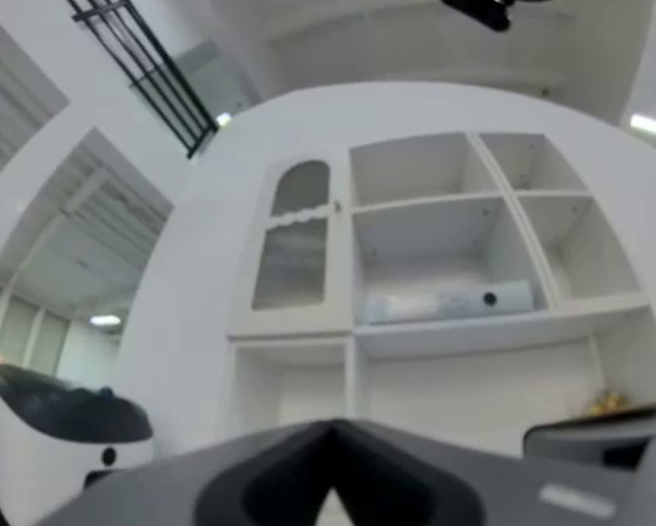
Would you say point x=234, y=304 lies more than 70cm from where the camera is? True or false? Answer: False.
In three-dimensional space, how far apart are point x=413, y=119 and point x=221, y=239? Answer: Approximately 121.4cm.
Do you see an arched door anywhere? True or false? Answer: True.
